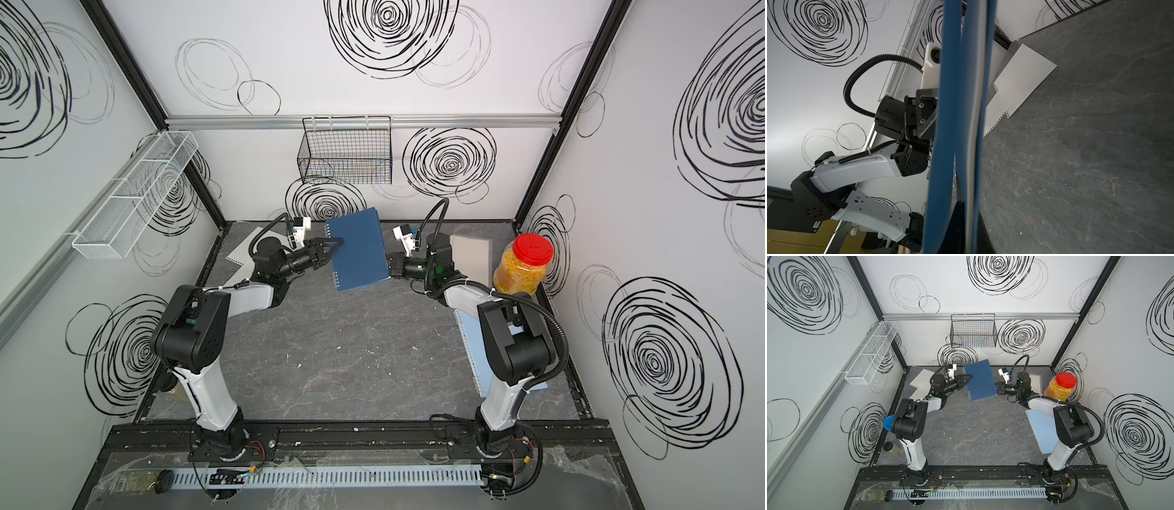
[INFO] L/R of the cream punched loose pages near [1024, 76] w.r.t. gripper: Right
